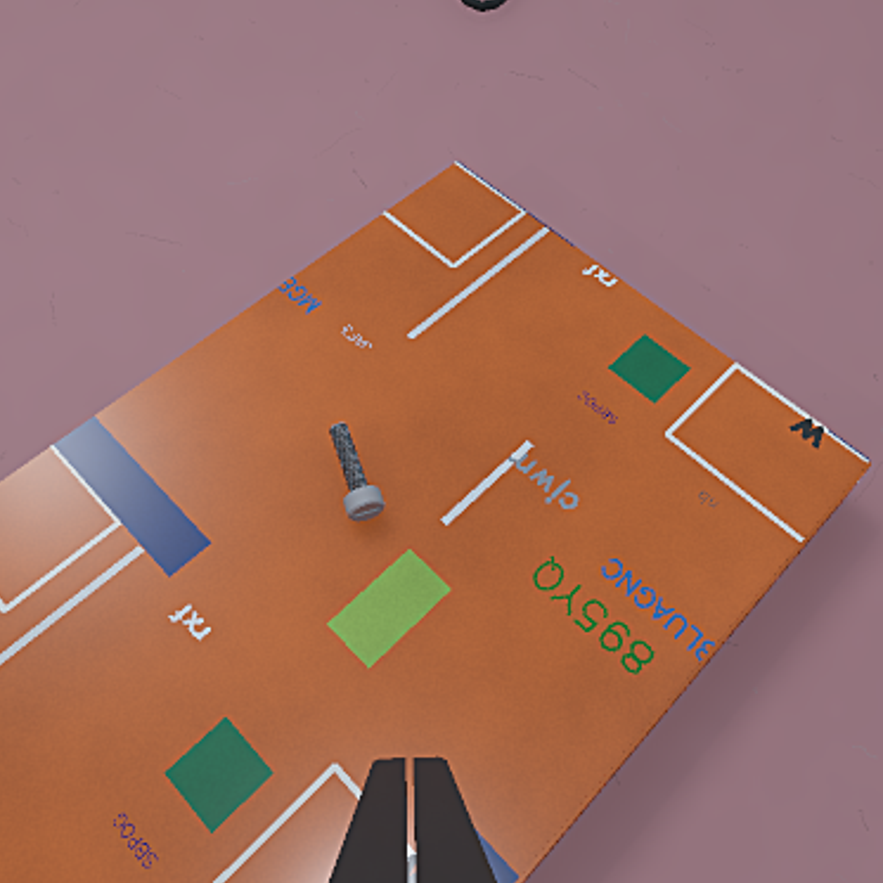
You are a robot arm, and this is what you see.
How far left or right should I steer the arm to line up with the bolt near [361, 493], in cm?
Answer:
Left 1.1 cm
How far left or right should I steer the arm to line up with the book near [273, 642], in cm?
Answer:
Left 3.1 cm
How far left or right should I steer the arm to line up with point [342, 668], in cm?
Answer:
Left 1.5 cm
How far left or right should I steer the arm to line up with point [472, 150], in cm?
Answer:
Right 2.5 cm
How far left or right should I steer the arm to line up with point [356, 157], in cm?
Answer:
Left 1.6 cm
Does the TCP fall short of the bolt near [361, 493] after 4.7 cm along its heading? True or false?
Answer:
True
